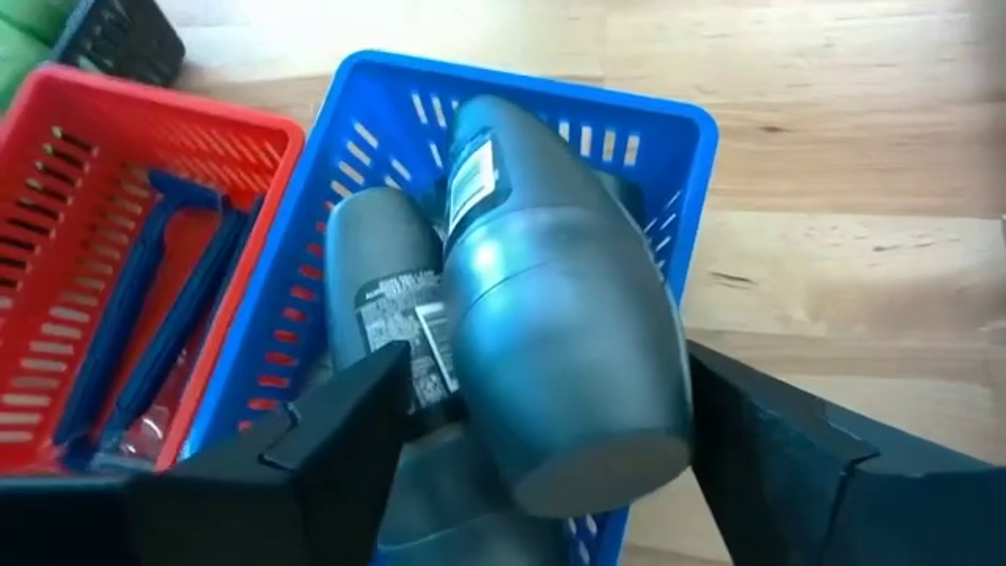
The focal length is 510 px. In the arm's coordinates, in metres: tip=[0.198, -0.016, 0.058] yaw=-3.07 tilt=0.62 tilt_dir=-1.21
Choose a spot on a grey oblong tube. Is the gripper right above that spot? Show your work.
Grey oblong tube: at (549, 346)
Where the gripper would land: (551, 370)
Error right in the image ≈ 0.003 m
Error up in the image ≈ 0.001 m
Image right, in the arm's axes = (cos(yaw), sin(yaw)) = (cos(-3.07), sin(-3.07)) = (-0.997, -0.072)
Image up, in the arm's axes = (-sin(yaw), cos(yaw)) = (0.072, -0.997)
Move = error right × image right + error up × image up = 0.003 × (-0.997, -0.072) + 0.001 × (0.072, -0.997) = (-0.003, -0.001) m
Goal = tip + move = (0.198, -0.016) + (-0.003, -0.001) = (0.195, -0.017) m
Length of the move = √((-0.003)² + (-0.001)²) = 0.003 m
Lined up (within 0.02 m)? 0.003 < 0.02, so yes
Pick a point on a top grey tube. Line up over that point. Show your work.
Top grey tube: at (631, 392)
Where the gripper would land: (551, 370)
Error right in the image ≈ 0.016 m
Error up in the image ≈ -0.005 m
Image right, in the arm's axes = (cos(yaw), sin(yaw)) = (cos(-3.07), sin(-3.07)) = (-0.997, -0.072)
Image up, in the arm's axes = (-sin(yaw), cos(yaw)) = (0.072, -0.997)
Move = error right × image right + error up × image up = 0.016 × (-0.997, -0.072) + (-0.005) × (0.072, -0.997) = (-0.016, 0.004) m
Goal = tip + move = (0.198, -0.016) + (-0.016, 0.004) = (0.182, -0.012) m
Length of the move = √((-0.016)² + 0.004²) = 0.016 m
Lined up before moving (within 0.02 m)? 0.016 < 0.02, so yes
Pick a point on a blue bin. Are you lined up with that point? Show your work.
Blue bin: at (362, 109)
Where the gripper would land: (551, 370)
Error right in the image ≈ -0.061 m
Error up in the image ≈ 0.084 m
Image right, in the arm's axes = (cos(yaw), sin(yaw)) = (cos(-3.07), sin(-3.07)) = (-0.997, -0.072)
Image up, in the arm's axes = (-sin(yaw), cos(yaw)) = (0.072, -0.997)
Move = error right × image right + error up × image up = -0.061 × (-0.997, -0.072) + 0.084 × (0.072, -0.997) = (0.067, -0.079) m
Goal = tip + move = (0.198, -0.016) + (0.067, -0.079) = (0.265, -0.095) m
Length of the move = √(0.067² + (-0.079)²) = 0.104 m
Lined up (within 0.02 m)? 0.104 ≥ 0.02, so no
